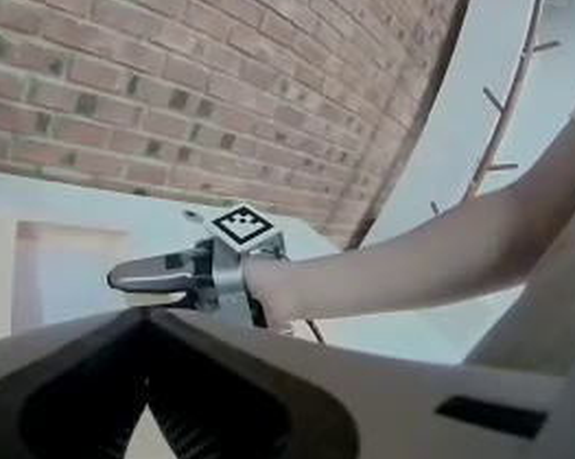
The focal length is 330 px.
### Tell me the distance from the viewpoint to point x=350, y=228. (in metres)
About 1.621 m from the camera.

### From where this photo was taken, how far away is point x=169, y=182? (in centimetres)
I'd say 74.5 cm.

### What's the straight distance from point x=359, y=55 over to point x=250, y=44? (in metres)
My estimate is 0.454 m.

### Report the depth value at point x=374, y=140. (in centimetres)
The depth is 134.1 cm.

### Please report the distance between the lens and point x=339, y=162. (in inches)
It's 48.6 in away.

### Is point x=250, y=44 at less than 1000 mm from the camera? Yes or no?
yes

